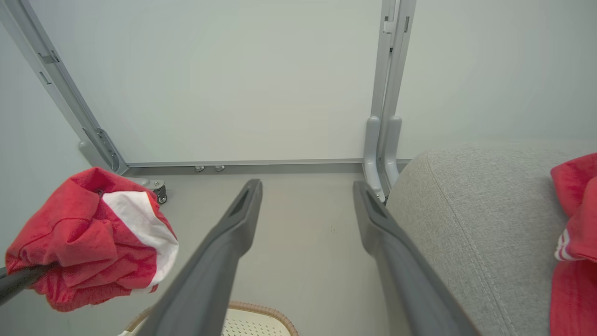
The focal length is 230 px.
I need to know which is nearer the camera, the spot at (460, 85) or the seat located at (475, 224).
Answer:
seat located at (475, 224)
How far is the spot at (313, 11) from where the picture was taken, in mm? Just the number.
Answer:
561
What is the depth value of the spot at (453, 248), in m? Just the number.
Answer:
0.255
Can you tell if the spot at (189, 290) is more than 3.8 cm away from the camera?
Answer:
Yep
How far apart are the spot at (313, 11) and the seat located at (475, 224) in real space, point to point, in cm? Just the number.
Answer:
57.1
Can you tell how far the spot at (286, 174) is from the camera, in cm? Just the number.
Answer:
89.2
